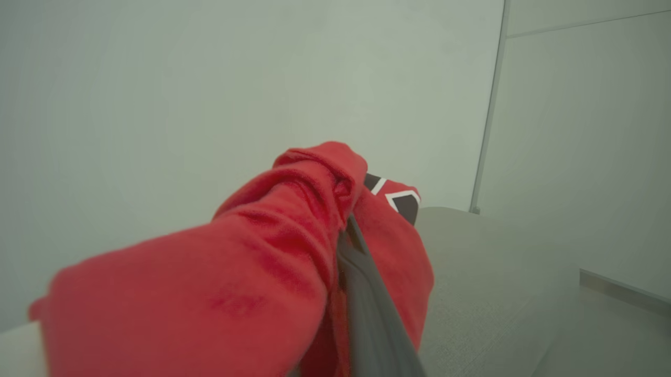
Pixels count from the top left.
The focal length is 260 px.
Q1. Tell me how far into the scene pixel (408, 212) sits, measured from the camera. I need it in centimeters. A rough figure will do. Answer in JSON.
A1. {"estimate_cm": 14}

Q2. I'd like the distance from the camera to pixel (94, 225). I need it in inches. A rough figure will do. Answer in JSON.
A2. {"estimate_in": 20}

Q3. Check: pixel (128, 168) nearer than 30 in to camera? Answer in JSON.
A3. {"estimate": true}

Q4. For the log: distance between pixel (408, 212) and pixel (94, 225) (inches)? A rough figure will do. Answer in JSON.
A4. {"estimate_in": 26}

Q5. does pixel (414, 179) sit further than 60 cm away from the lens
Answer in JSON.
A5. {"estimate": true}

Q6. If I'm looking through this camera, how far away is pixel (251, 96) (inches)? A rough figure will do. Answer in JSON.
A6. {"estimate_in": 24}

